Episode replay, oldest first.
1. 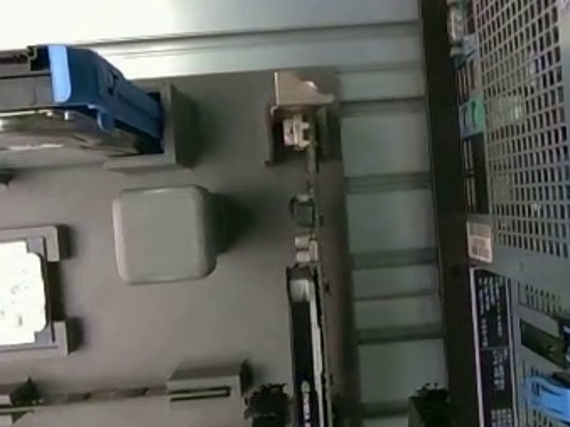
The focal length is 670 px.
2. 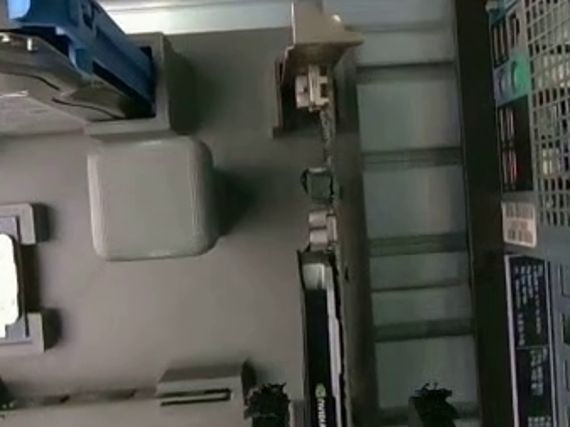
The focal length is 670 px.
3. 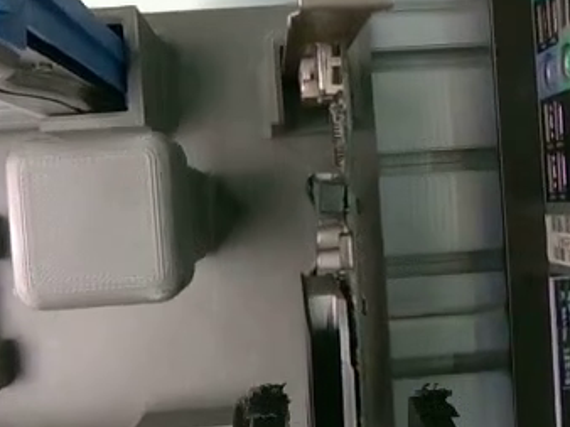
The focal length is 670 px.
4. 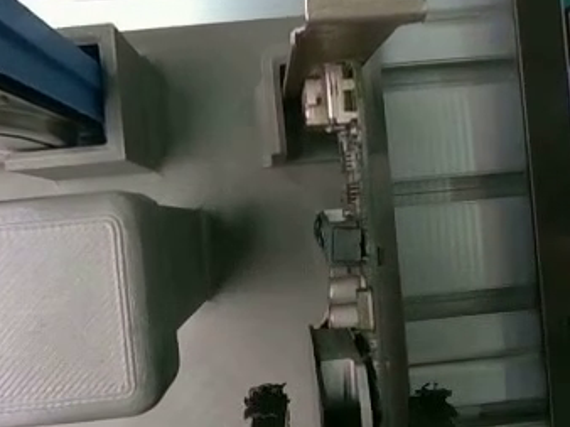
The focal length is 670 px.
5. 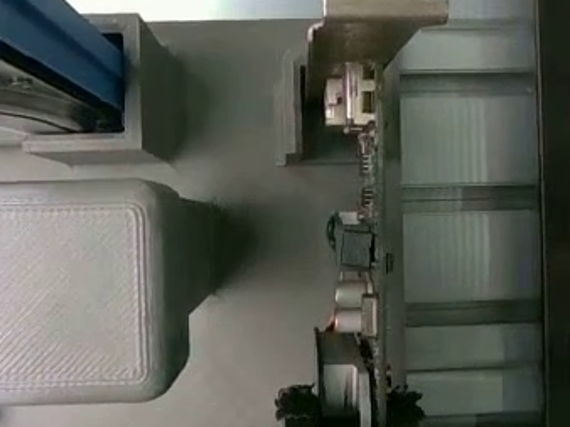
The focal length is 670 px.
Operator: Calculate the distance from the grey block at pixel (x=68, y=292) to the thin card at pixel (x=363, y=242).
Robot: About 8.3 centimetres
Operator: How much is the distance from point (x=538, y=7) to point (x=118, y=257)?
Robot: About 17.9 centimetres
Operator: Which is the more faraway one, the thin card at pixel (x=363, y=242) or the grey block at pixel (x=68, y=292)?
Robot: The thin card
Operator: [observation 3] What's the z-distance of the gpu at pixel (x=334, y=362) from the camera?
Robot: About 17.7 centimetres
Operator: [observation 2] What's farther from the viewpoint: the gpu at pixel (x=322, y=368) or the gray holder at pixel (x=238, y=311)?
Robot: The gray holder
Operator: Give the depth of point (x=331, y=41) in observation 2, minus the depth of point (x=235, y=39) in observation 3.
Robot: -7.2 centimetres
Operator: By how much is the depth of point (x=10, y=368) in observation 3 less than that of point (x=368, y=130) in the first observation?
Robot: 9.3 centimetres
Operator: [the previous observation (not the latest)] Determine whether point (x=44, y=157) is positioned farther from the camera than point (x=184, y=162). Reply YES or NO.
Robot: NO
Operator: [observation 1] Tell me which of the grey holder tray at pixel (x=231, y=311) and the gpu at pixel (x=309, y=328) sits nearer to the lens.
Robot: The gpu
